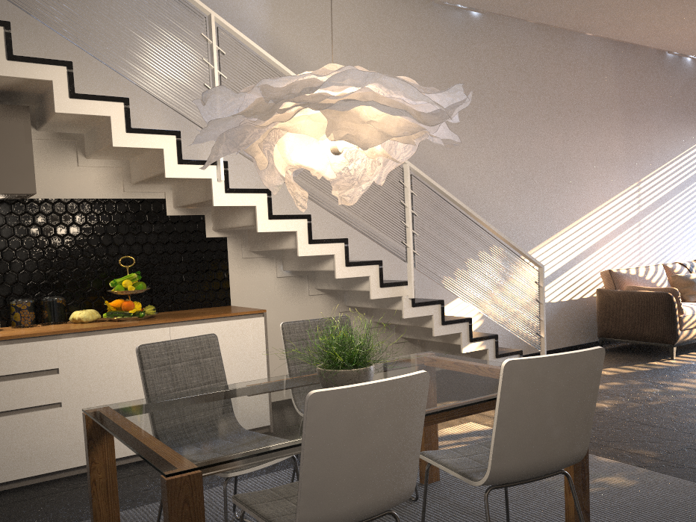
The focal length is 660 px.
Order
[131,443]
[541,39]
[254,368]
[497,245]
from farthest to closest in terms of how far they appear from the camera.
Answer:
[541,39]
[497,245]
[254,368]
[131,443]

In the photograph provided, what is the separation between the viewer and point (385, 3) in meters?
6.02

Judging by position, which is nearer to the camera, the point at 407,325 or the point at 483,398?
the point at 483,398

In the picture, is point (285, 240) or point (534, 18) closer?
point (285, 240)

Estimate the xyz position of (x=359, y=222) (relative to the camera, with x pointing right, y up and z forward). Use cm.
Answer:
(8, 27, 468)

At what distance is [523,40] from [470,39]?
0.77 meters

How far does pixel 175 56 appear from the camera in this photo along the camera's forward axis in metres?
3.95

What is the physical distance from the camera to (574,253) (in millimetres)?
7498

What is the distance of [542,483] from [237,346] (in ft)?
7.09

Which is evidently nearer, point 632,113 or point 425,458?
point 425,458

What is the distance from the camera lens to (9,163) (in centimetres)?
397

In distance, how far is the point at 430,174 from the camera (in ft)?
20.7

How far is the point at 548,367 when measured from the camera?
2156mm

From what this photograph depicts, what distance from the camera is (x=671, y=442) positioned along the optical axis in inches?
159

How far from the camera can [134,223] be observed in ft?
15.5

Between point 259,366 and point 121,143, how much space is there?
68.8 inches

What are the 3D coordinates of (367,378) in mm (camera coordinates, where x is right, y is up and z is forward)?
(75, -466, 2588)

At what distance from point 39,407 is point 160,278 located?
1.31 m

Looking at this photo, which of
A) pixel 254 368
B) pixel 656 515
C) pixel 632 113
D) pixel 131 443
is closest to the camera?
pixel 131 443

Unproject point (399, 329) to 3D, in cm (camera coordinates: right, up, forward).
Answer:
(47, -63, 605)

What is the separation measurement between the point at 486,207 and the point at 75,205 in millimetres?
3935

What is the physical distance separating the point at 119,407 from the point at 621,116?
7.19 meters

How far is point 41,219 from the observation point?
14.3 feet
